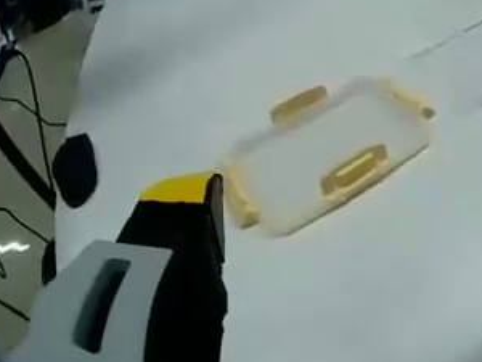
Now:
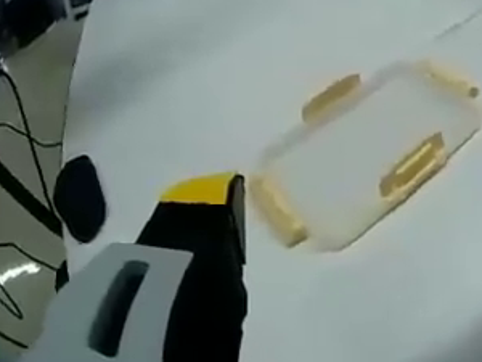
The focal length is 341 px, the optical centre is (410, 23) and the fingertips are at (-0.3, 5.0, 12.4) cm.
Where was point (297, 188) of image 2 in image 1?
[257, 180]
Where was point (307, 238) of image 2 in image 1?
[258, 223]
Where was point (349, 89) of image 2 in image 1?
[315, 99]
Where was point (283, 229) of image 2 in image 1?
[238, 213]
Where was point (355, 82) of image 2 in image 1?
[321, 94]
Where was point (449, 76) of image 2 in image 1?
[406, 95]
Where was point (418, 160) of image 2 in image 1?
[359, 166]
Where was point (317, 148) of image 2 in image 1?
[282, 149]
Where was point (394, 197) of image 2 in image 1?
[335, 196]
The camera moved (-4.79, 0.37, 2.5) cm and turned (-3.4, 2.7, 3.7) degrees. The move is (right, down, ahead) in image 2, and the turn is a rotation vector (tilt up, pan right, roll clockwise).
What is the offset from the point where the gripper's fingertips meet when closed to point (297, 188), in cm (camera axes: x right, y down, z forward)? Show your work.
Same point in image 1: (257, 180)
Lens distortion: too large to triangulate
Depth ≈ 22.7 cm
Right of the camera ≈ -8.6 cm
Down from the camera ≈ 12.5 cm
From the fingertips = (right, down, depth) - fingertips = (-8.6, 12.5, 22.7) - (-0.3, 5.0, 12.4) = (-8.3, 7.5, 10.3) cm
Between the fingers? no
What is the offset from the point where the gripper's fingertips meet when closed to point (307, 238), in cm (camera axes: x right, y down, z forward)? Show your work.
Same point in image 1: (258, 223)
Lens distortion: too large to triangulate
Depth ≈ 19.2 cm
Right of the camera ≈ -7.0 cm
Down from the camera ≈ 14.8 cm
From the fingertips = (right, down, depth) - fingertips = (-7.0, 14.8, 19.2) - (-0.3, 5.0, 12.4) = (-6.7, 9.8, 6.8) cm
Between the fingers? no
